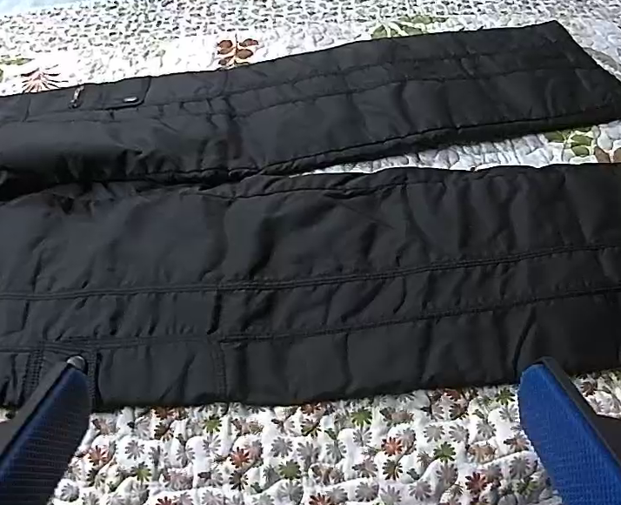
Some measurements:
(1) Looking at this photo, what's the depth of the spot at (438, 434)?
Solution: Roughly 348 mm
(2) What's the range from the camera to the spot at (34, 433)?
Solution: Roughly 89 mm
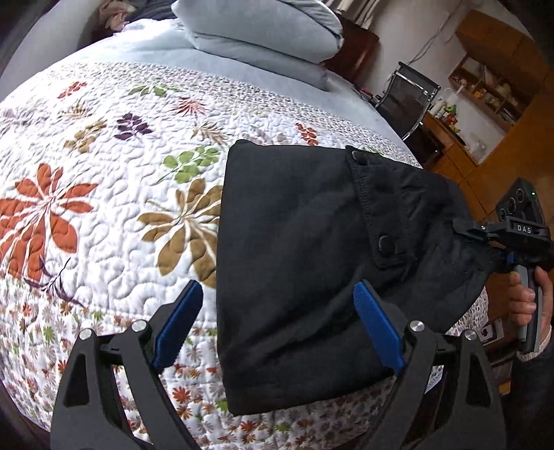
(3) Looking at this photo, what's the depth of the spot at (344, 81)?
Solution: Roughly 1310 mm
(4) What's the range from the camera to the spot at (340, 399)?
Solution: Roughly 142 mm
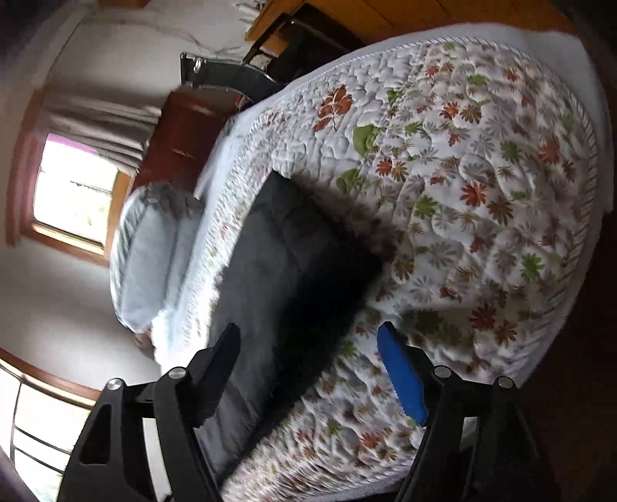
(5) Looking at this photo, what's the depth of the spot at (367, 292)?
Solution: Roughly 187 mm
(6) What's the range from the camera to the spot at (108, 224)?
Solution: Roughly 1683 mm
